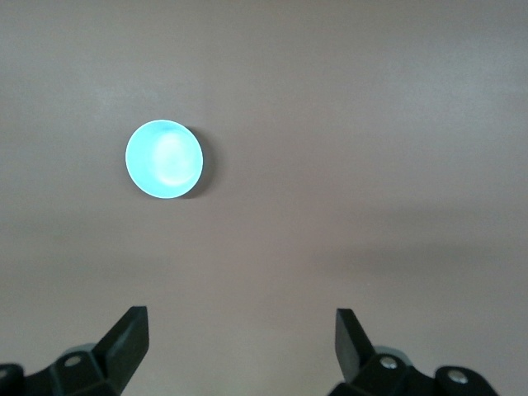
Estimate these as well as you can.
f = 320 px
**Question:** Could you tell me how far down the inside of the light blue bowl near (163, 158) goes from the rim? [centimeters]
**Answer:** About 3.9 centimeters.

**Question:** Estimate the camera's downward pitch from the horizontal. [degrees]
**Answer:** About 80°.

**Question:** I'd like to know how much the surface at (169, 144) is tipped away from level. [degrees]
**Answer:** About 3°.

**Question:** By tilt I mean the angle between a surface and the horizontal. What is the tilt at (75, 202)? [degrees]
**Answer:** About 0°.

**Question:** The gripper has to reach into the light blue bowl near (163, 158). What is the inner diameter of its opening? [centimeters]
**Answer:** About 10.8 centimeters.

